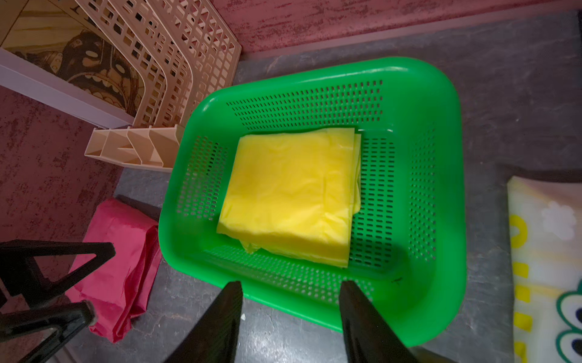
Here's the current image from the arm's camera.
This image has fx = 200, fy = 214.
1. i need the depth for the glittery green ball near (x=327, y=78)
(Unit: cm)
No glittery green ball visible.
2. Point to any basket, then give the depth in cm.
(x=441, y=156), 18.7 centimetres
